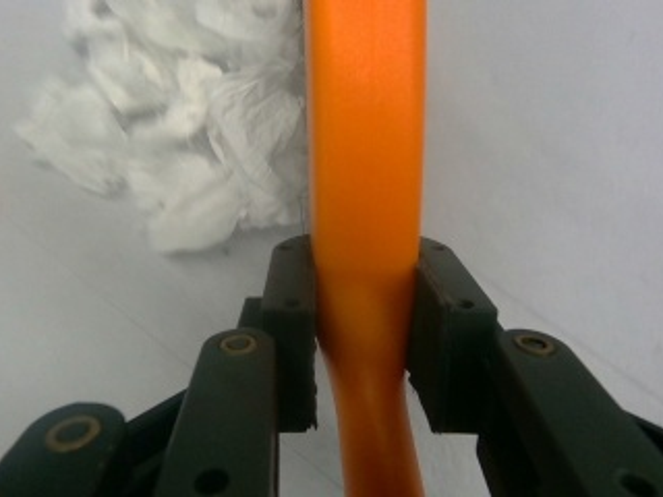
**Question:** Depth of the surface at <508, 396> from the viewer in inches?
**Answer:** Roughly 2.6 in from the viewpoint.

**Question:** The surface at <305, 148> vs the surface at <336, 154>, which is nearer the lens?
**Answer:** The closer one is the surface at <336, 154>.

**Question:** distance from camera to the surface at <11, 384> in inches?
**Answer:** 7.1 in from the camera.

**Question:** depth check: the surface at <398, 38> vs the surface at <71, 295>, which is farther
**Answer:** The surface at <71, 295>, it's more distant.

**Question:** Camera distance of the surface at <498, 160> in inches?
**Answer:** Looks like 6.3 in.

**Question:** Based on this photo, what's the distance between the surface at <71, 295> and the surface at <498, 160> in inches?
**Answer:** 6.8 in

